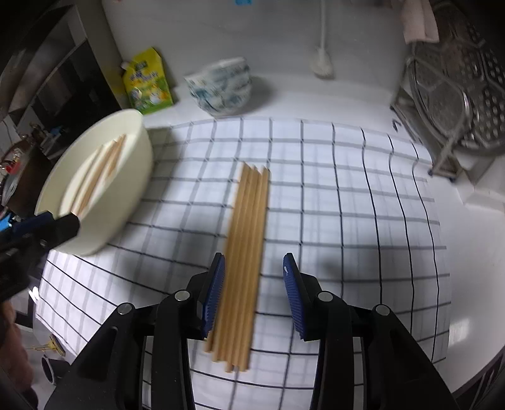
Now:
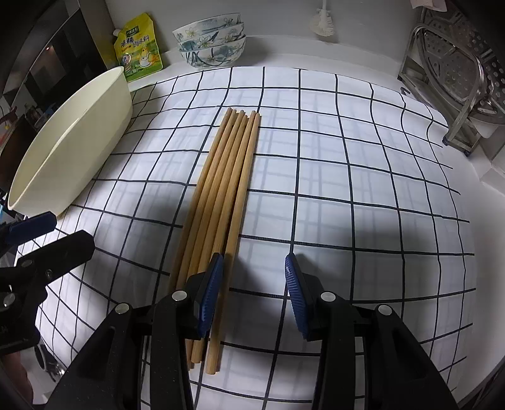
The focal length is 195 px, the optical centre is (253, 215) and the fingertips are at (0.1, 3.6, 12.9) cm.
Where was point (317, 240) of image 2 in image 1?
[316, 273]
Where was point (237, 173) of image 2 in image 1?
[255, 227]
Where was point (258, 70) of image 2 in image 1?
[266, 121]
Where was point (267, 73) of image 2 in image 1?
[274, 125]
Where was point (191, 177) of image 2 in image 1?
[219, 230]
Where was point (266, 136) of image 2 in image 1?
[276, 190]
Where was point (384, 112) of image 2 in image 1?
[374, 157]
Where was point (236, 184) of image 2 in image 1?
[254, 235]
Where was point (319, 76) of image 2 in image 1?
[319, 127]
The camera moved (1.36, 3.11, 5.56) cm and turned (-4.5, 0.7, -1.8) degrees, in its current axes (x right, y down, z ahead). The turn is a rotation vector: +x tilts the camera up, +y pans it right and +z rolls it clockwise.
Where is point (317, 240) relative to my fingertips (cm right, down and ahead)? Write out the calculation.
Match in image 1: (316, 273)
Lens distortion: too large to triangulate
Estimated depth: about 13.6 cm
Right of the camera = (x - centre x) * depth / focal length = (317 - 253) * 13.6 / 195 = 4.5 cm
Down from the camera = (y - centre y) * depth / focal length = (240 - 215) * 13.6 / 195 = 1.7 cm
From the fingertips = (right, down, depth) - fingertips = (4.5, 1.7, 13.6) - (0.1, 3.6, 12.9) = (4.4, -1.9, 0.7) cm
Between the fingers? maybe
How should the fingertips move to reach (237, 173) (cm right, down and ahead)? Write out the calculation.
Match in image 1: (255, 227)
Lens distortion: small
Without the rotation = (255, 227) rotated by (4.5, -0.7, 1.8) degrees = (252, 212)
Shift in y = 212 - 173 = 39 px
Pixels from centre = 212 - 215 = -3 px
Depth = (focal length * move down - pixels from centre * move ahead) / shift = (195 * 3.11 - (-3) * 5.56) / 39 = (606.45 - (-16.68)) / 39 = 623.13 / 39 = 16.0 cm
Right of the camera = (x - centre x) * depth / focal length = (237 - 253) * 16.0 / 195 = -1.3 cm
Down from the camera = (y - centre y) * depth / focal length = (173 - 215) * 16.0 / 195 = -3.4 cm
From the fingertips = (right, down, depth) - fingertips = (-1.3, -3.4, 16.0) - (0.1, 3.6, 12.9) = (-1.4, -7.0, 3.1) cm
Between the fingers? no
